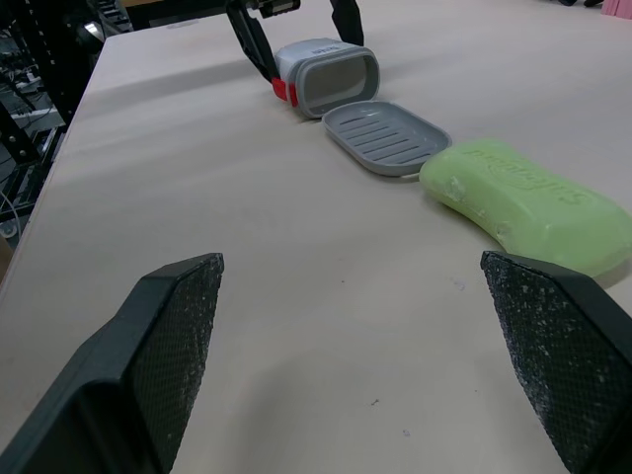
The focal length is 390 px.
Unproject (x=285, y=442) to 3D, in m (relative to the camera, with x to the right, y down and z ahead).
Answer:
(-0.009, 0.059, 0.110)

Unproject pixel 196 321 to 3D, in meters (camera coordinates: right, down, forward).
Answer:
(-0.026, 0.018, 0.084)

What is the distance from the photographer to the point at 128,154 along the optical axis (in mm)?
287

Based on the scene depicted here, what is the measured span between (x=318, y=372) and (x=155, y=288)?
7.2 centimetres

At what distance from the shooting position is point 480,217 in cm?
16.5

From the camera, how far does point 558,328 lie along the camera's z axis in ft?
0.24

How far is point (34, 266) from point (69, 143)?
0.530 ft

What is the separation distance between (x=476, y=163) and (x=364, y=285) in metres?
0.07

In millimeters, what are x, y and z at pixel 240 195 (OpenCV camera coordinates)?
(-44, -25, 223)

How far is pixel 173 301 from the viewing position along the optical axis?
71 millimetres

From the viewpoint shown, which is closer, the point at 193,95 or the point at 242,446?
the point at 242,446

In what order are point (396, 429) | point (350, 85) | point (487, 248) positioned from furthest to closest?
point (350, 85) → point (487, 248) → point (396, 429)

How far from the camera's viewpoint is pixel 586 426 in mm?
65

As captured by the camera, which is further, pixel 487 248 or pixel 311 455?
pixel 487 248

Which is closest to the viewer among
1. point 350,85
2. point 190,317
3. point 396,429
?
point 190,317

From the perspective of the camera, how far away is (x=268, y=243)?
0.612 feet

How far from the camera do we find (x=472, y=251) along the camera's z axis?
16.7cm

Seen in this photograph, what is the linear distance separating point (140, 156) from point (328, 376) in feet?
0.76

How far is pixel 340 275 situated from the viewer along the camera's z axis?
16.3 centimetres

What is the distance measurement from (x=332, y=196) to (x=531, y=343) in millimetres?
144

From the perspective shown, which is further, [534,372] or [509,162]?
[509,162]

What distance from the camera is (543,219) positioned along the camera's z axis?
0.460 ft

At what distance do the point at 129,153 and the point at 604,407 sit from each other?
0.31m
